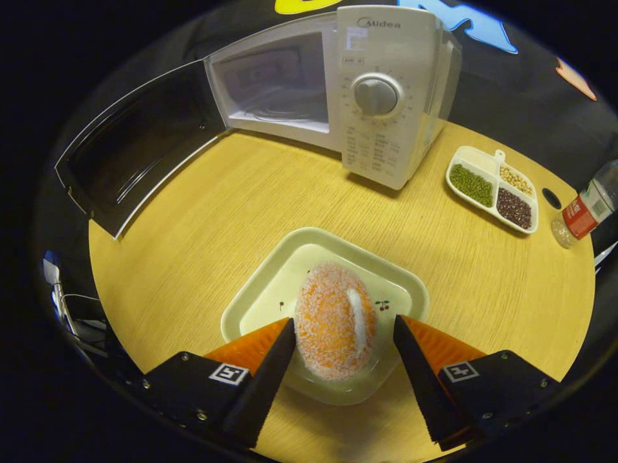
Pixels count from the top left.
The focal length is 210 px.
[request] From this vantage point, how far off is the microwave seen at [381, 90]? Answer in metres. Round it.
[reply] Maybe 0.11 metres.
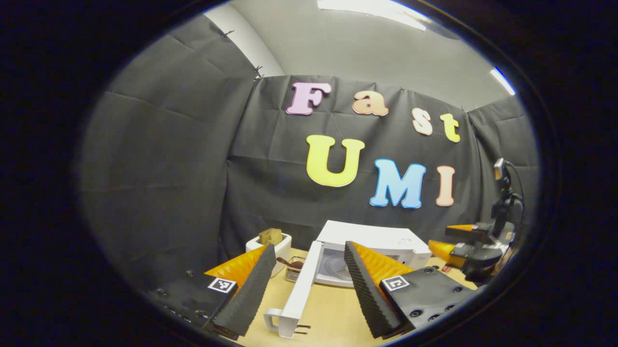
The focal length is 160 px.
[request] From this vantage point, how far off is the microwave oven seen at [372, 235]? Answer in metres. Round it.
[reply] Maybe 0.53 metres.
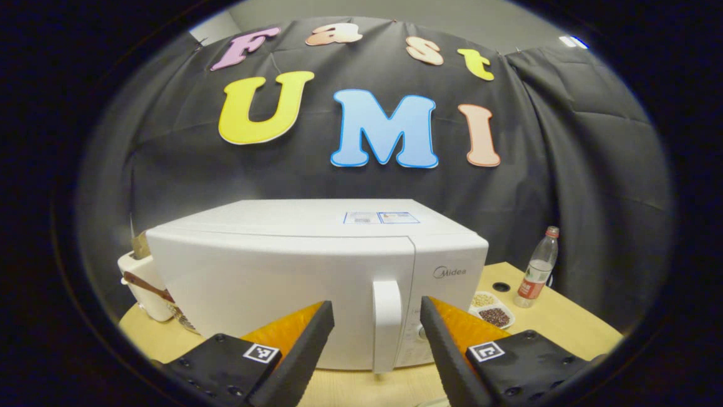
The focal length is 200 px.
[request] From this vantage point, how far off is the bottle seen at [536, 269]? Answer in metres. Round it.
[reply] Maybe 0.30 metres.
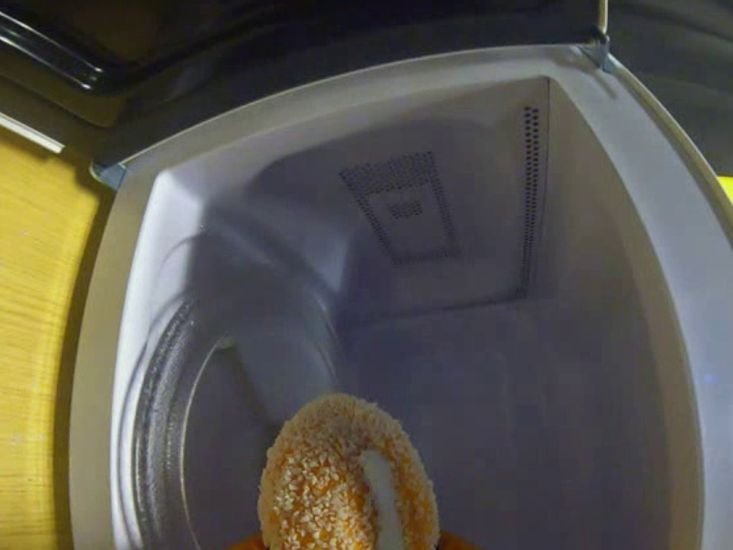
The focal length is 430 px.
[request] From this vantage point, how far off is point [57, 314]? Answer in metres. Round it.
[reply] Maybe 0.14 metres.
